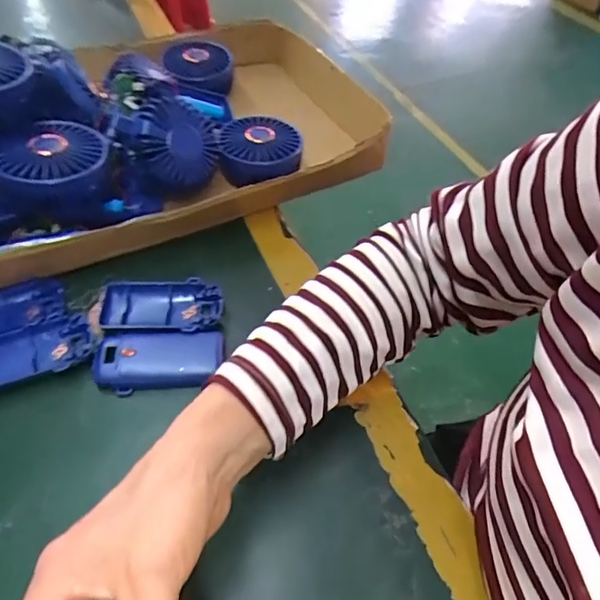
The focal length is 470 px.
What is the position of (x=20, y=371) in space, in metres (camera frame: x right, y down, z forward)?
(-0.202, 0.052, 0.343)

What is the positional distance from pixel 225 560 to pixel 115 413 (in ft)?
0.413

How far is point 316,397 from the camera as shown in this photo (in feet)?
0.897

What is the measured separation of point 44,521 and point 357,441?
207 millimetres

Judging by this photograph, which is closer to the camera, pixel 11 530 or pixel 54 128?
pixel 11 530

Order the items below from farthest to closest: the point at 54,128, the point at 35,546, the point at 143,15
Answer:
the point at 143,15 > the point at 54,128 > the point at 35,546

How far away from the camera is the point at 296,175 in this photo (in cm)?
44.5

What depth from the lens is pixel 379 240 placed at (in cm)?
31.9

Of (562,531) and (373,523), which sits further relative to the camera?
(373,523)

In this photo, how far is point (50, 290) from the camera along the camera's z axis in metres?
0.396

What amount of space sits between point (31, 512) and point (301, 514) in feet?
0.559

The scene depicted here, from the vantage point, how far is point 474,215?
0.879 ft

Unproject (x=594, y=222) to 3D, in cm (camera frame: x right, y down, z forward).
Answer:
(13.1, -3.4, 21.1)

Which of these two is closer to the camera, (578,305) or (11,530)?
(578,305)

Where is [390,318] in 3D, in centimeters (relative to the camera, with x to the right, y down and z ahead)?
(5.9, 1.2, 31.0)

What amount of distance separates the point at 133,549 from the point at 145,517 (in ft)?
0.041

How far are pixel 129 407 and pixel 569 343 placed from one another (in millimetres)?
282

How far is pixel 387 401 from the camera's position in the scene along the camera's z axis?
0.352 metres

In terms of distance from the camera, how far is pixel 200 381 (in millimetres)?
352

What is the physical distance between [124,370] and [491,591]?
27.4cm

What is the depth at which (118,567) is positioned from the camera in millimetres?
189

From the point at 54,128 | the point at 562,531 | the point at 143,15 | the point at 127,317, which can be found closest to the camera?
the point at 562,531

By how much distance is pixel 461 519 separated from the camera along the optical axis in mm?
299
